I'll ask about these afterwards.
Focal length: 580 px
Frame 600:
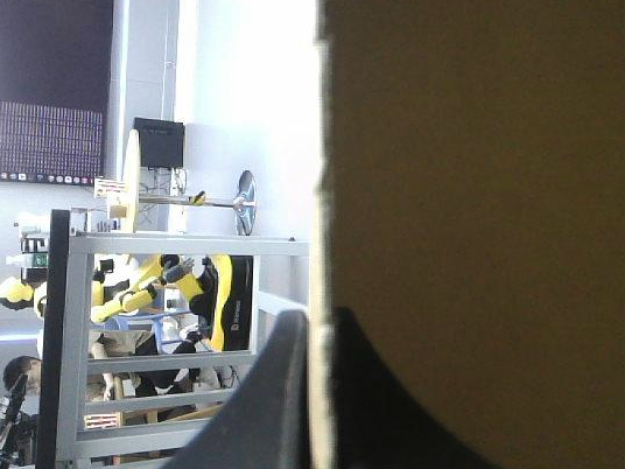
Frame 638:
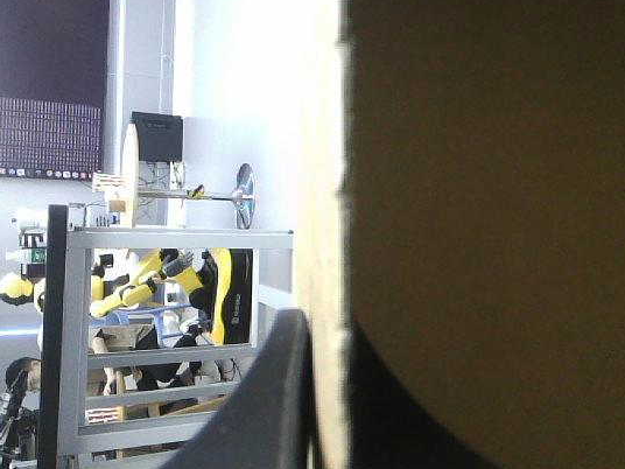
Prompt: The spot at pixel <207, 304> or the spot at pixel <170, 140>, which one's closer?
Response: the spot at pixel <207, 304>

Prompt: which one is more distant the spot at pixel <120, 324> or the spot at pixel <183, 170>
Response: the spot at pixel <183, 170>

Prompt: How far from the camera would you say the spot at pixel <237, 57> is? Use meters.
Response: about 3.41m

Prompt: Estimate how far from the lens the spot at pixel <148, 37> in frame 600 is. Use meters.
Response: about 4.62m

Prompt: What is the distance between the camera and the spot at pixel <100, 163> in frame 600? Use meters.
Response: about 4.57m

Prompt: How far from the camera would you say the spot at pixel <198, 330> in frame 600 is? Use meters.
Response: about 3.49m

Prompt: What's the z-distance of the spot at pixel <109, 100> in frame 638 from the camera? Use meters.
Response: about 4.55m

